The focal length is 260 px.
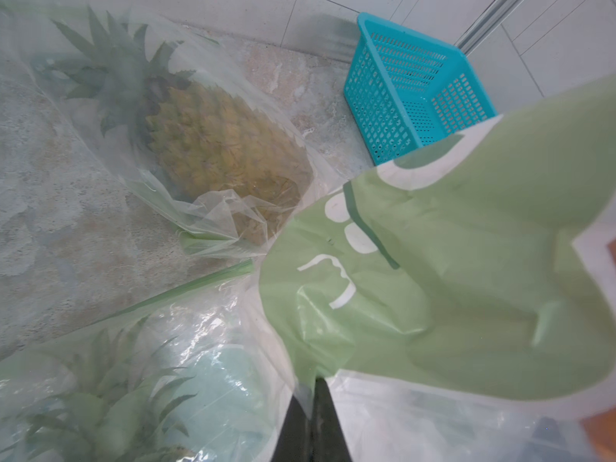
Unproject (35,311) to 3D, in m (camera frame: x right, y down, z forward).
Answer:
(-0.206, 0.057, 0.198)

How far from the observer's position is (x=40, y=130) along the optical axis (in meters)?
0.245

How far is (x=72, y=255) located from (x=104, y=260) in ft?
0.074

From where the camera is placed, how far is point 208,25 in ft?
1.325

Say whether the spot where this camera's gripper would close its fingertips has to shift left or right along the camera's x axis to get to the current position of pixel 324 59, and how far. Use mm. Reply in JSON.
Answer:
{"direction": "right", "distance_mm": 29}

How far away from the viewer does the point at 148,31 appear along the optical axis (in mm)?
248

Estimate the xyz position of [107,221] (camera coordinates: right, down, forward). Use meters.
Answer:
(-0.184, -0.007, 0.242)

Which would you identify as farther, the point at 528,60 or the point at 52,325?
the point at 528,60

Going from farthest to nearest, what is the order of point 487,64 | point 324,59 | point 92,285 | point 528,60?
point 487,64
point 528,60
point 324,59
point 92,285

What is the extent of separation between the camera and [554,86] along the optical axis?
529mm

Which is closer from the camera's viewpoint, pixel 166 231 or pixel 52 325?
pixel 52 325

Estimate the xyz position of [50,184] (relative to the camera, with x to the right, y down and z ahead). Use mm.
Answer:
(-225, -38, 233)

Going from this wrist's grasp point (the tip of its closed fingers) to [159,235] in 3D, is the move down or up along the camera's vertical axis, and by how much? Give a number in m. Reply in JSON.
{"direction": "up", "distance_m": 0.050}

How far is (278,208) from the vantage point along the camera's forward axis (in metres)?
0.219

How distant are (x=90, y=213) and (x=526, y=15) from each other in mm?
832

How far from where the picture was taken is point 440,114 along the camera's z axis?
2.038 ft

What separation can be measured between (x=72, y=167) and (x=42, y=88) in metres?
0.080

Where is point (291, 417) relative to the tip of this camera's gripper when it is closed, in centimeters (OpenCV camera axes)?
(-0.7, -0.5, -2.2)

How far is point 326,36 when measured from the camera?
490mm

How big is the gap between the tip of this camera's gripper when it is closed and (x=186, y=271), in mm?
205

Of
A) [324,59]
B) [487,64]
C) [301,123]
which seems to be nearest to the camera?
[301,123]

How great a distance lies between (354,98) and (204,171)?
352 millimetres

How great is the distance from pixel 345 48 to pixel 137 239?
504mm

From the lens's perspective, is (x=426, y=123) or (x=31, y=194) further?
(x=426, y=123)

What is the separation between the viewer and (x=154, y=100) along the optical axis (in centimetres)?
22.3

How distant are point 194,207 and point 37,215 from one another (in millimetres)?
145

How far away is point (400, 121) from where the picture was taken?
0.376 m
